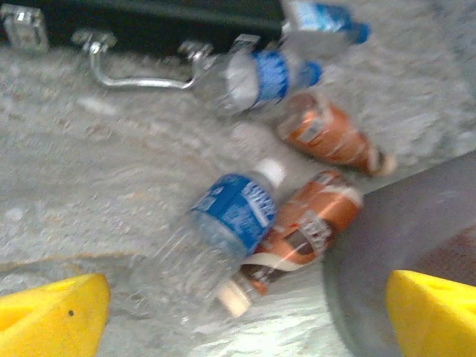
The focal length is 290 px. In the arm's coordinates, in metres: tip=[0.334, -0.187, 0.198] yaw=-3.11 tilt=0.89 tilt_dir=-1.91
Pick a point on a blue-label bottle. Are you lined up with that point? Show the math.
Blue-label bottle: pixel (230, 216)
Where the gripper would land if lowered vertically: (167, 288)
Offset right in the image ~ 0.040 m
Offset up in the image ~ 0.053 m
Image right, in the arm's axes = (cos(yaw), sin(yaw)) = (cos(-3.11), sin(-3.11)) = (-1.000, -0.032)
Image up, in the arm's axes = (-sin(yaw), cos(yaw)) = (0.032, -1.000)
Move = offset right * image right + offset up * image up = 0.040 * (-1.000, -0.032) + 0.053 * (0.032, -1.000) = (-0.038, -0.054) m
New position = tip + move = (0.334, -0.187) + (-0.038, -0.054) = (0.296, -0.241) m
Length of the move = sqrt((-0.038)**2 + (-0.054)**2) = 0.066 m
Lined up (within 0.02 m)? 0.066 >= 0.02, so no
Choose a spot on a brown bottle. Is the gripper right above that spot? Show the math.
Brown bottle: pixel (316, 219)
Where the gripper would land if lowered vertically: (167, 288)
Offset right in the image ~ 0.123 m
Offset up in the image ~ 0.058 m
Image right, in the arm's axes = (cos(yaw), sin(yaw)) = (cos(-3.11), sin(-3.11)) = (-1.000, -0.032)
Image up, in the arm's axes = (-sin(yaw), cos(yaw)) = (0.032, -1.000)
Move = offset right * image right + offset up * image up = 0.123 * (-1.000, -0.032) + 0.058 * (0.032, -1.000) = (-0.121, -0.062) m
New position = tip + move = (0.334, -0.187) + (-0.121, -0.062) = (0.213, -0.249) m
Length of the move = sqrt((-0.121)**2 + (-0.062)**2) = 0.136 m
Lined up (within 0.02 m)? 0.136 >= 0.02, so no
